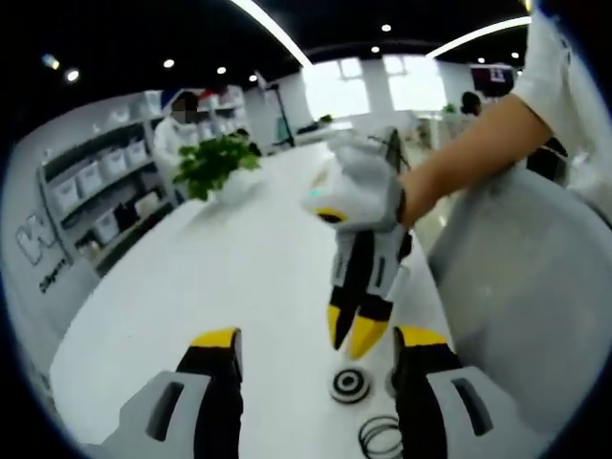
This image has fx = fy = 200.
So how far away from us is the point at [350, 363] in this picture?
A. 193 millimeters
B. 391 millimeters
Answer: A
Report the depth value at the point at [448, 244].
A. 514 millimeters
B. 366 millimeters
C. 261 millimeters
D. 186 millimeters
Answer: C
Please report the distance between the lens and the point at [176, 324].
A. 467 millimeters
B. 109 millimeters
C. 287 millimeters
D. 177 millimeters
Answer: C
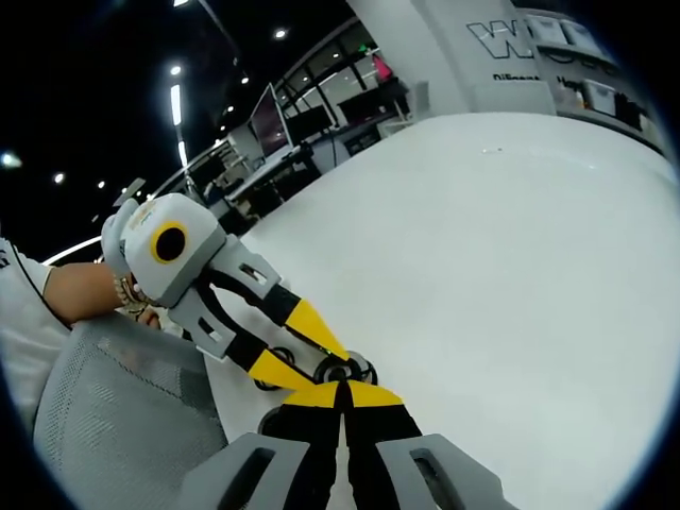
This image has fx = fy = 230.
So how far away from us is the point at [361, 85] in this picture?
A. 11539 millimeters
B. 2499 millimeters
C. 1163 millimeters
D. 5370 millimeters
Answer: B
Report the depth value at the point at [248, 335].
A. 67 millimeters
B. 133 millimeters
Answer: B
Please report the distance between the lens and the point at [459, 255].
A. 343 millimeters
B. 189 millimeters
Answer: B
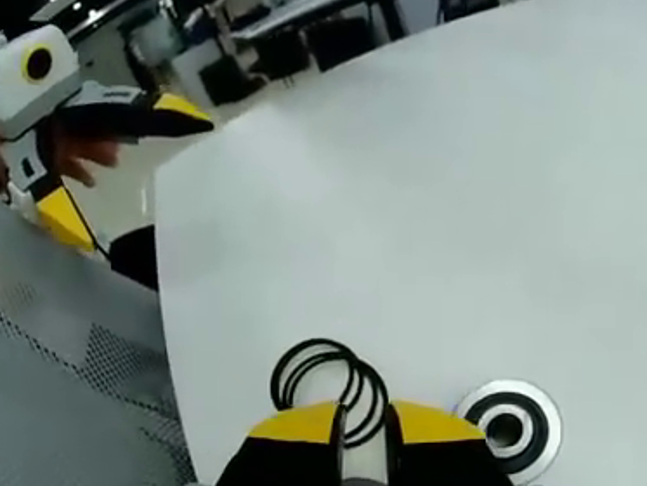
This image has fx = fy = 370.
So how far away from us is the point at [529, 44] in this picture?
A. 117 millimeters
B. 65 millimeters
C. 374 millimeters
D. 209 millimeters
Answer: C
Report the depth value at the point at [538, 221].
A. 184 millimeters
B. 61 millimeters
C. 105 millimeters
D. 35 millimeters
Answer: A
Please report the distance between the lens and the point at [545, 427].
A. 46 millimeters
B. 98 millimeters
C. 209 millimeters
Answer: B
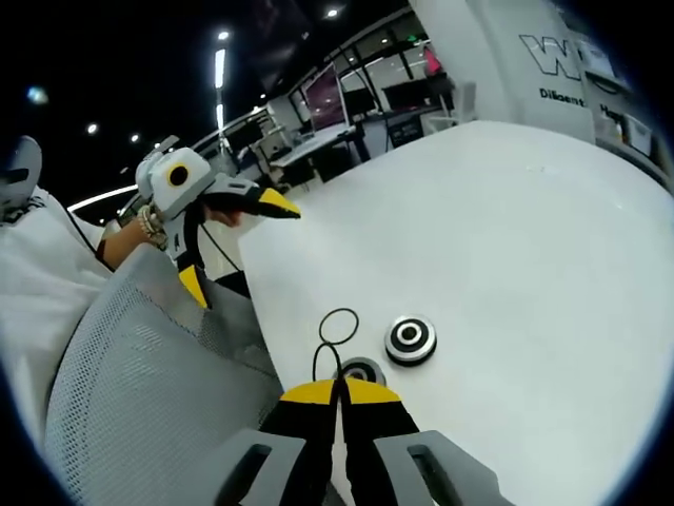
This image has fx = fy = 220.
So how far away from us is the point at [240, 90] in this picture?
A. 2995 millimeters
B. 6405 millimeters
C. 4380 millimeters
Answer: A
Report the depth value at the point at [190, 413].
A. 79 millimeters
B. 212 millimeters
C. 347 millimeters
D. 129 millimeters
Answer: D
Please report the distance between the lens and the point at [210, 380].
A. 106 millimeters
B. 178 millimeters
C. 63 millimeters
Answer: B
